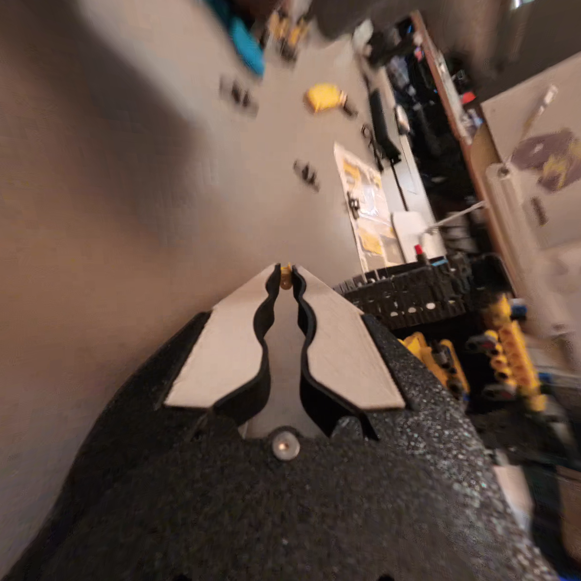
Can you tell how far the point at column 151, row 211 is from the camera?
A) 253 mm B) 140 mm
B
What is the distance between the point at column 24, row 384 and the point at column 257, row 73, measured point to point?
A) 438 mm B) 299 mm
B
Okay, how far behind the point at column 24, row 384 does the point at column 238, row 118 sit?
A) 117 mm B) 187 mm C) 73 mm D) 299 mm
A
